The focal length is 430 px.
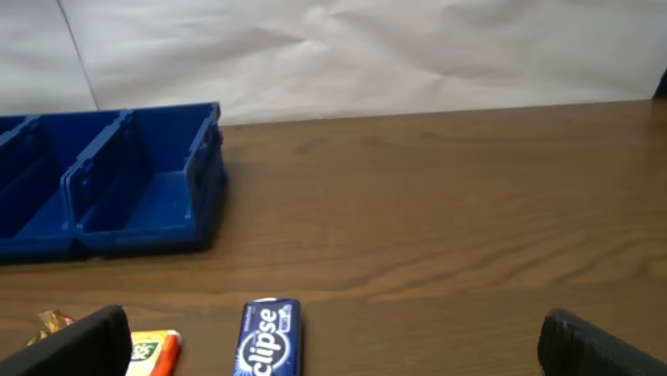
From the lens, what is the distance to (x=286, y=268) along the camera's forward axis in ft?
1.195

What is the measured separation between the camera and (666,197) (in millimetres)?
422

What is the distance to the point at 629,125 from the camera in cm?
56.6

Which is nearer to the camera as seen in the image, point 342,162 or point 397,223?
point 397,223

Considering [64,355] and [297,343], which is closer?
[64,355]

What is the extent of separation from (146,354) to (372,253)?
0.613 ft

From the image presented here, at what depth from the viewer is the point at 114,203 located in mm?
410

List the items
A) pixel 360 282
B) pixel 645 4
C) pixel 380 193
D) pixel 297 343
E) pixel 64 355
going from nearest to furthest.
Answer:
pixel 64 355, pixel 297 343, pixel 360 282, pixel 380 193, pixel 645 4

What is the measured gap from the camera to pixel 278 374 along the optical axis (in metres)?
0.252

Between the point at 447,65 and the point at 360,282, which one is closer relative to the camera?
the point at 360,282

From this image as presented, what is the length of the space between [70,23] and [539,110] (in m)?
0.641

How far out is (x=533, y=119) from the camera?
0.596m

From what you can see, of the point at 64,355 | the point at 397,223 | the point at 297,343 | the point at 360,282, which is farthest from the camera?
the point at 397,223

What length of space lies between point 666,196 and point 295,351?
15.65 inches

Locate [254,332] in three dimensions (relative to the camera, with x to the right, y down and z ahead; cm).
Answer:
(-5.0, 9.2, 27.7)

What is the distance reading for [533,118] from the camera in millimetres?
601

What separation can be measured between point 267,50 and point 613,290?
462 millimetres

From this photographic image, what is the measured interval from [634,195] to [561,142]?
0.409 feet

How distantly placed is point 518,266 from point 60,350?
341 mm

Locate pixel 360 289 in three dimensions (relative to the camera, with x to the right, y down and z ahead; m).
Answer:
(0.021, 0.078, 0.339)

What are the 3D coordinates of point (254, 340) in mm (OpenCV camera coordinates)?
(-49, 95, 272)

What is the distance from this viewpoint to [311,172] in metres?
0.498

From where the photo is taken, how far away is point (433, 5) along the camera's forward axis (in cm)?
54.7
